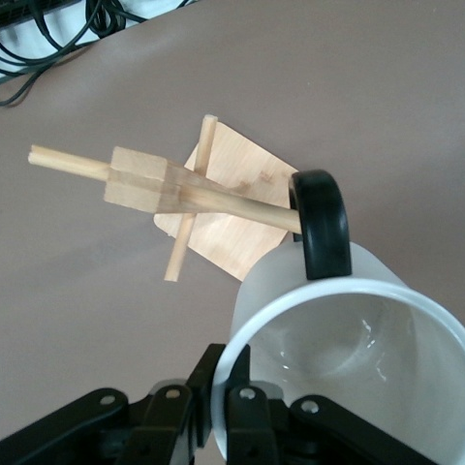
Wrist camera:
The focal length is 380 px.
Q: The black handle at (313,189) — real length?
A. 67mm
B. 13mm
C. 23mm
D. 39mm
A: D.
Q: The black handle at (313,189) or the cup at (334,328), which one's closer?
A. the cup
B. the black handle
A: B.
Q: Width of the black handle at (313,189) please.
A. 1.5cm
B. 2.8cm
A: A.
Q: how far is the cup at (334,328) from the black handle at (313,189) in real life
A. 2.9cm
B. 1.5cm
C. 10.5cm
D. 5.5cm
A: C.
